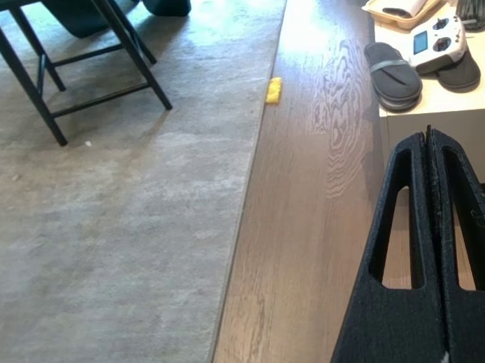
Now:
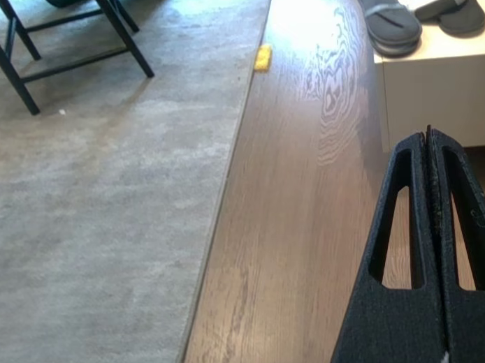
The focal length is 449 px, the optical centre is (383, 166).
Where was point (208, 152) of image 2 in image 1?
[225, 184]
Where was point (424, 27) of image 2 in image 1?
[424, 81]
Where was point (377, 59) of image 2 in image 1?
[381, 112]
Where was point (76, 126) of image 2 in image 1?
[102, 158]
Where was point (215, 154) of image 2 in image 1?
[231, 186]
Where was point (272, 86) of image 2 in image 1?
[283, 120]
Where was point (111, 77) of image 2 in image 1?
[132, 109]
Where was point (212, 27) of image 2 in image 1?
[225, 59]
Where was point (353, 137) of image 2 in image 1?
[359, 170]
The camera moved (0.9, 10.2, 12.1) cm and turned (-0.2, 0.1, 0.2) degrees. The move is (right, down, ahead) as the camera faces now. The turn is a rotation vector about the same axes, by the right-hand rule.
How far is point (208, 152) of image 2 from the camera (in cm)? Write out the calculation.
In image 1: (225, 184)
Lens distortion: small
Without the rotation = (225, 184) rotated by (0.2, -0.1, -0.2) degrees = (224, 183)
Shift in y = 183 - 152 = 31 px
Pixels from centre = 183 - 166 = 17 px
Depth = (focal length × move down - pixels from centre × move ahead) / shift = (449 × 10.2 - 17 × 12.1) / 31 = (4579.8 - 205.7) / 31 = 4374.1 / 31 = 141.1 cm
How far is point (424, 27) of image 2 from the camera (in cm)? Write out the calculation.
In image 1: (424, 81)
Lens distortion: small
Without the rotation = (424, 81) rotated by (0.2, -0.1, -0.2) degrees = (423, 79)
Shift in y = 79 - 27 = 52 px
Pixels from centre = 79 - 166 = -87 px
Depth = (focal length × move down - pixels from centre × move ahead) / shift = (449 × 10.2 - (-87) × 12.1) / 52 = (4579.8 - (-1052.7)) / 52 = 5632.5 / 52 = 108.3 cm
